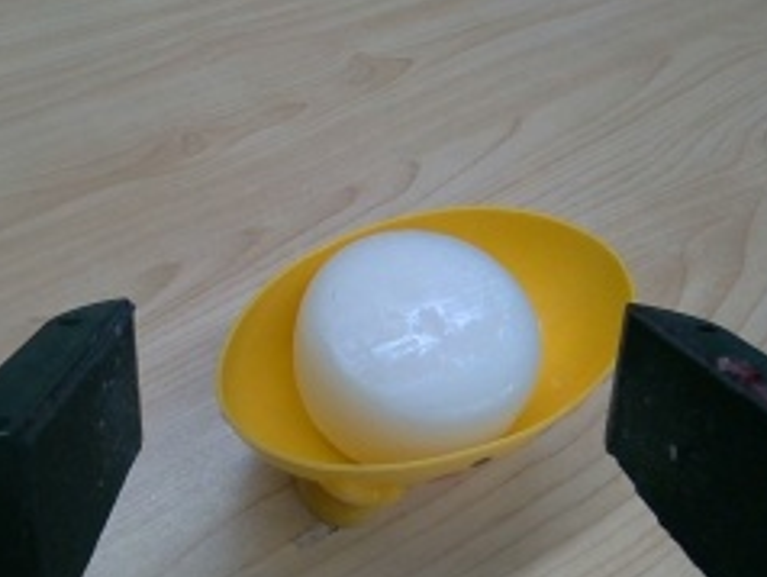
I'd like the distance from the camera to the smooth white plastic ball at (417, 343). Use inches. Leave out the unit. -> 6.9
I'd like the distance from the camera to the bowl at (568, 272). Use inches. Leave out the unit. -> 8.5
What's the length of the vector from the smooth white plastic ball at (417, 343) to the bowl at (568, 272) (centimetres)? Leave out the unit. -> 7.0
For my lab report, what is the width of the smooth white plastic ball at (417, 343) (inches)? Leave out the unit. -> 2.6
